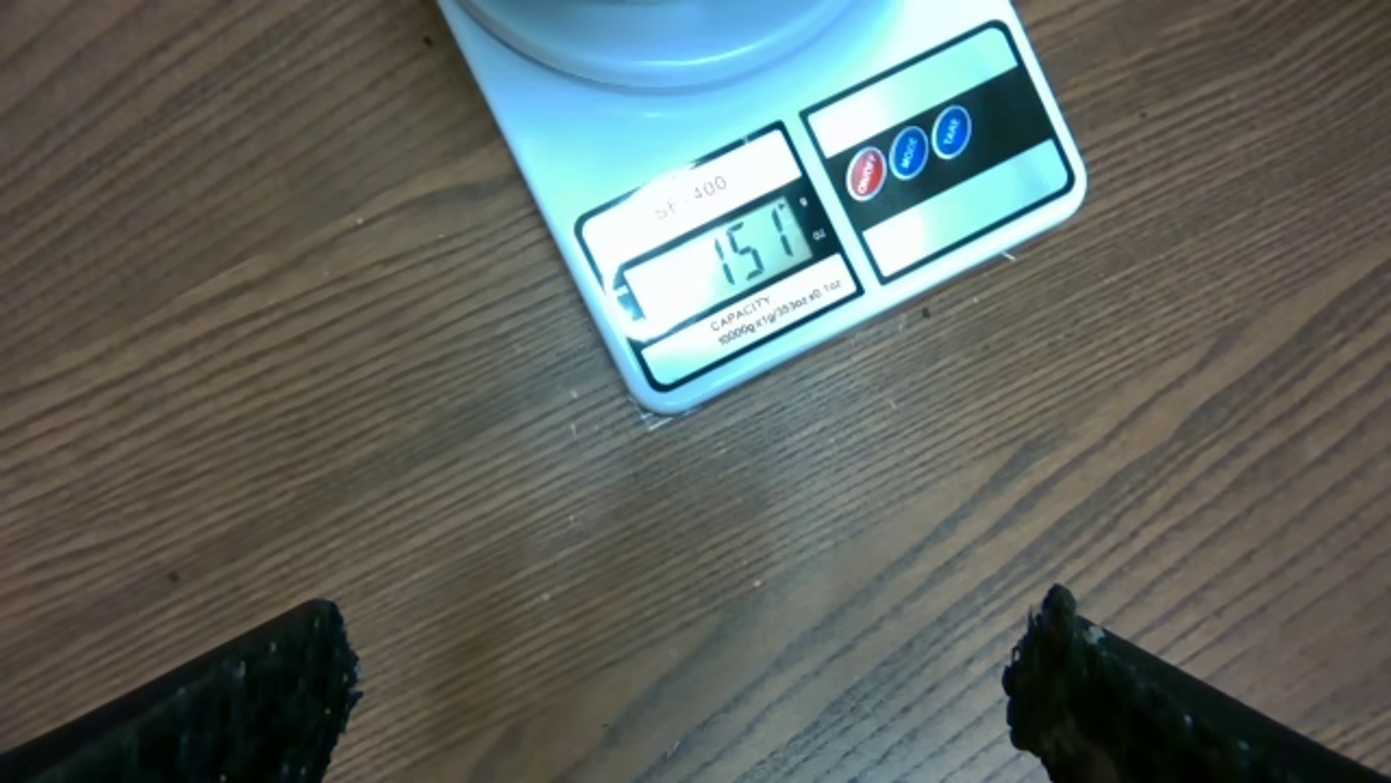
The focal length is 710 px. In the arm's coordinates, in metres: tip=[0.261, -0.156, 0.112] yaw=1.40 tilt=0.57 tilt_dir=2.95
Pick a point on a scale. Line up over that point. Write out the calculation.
Scale: at (790, 155)
Going straight down, the gripper lands at: (689, 550)
Gap right in the picture: about 0.027 m
Gap up in the picture: about 0.114 m
Picture right, in the arm's axes = (cos(yaw), sin(yaw)) = (cos(1.40), sin(1.40)) = (0.170, 0.985)
Picture up, in the arm's axes = (-sin(yaw), cos(yaw)) = (-0.985, 0.170)
Move = gap right * picture right + gap up * picture up = 0.027 * (0.170, 0.985) + 0.114 * (-0.985, 0.170) = (-0.108, 0.046) m
New position = tip + move = (0.261, -0.156) + (-0.108, 0.046) = (0.153, -0.110) m
Length of the move = sqrt((-0.108)^2 + 0.046^2) = 0.117 m
Lined up already (within 0.02 m)? 0.117 >= 0.02, so no
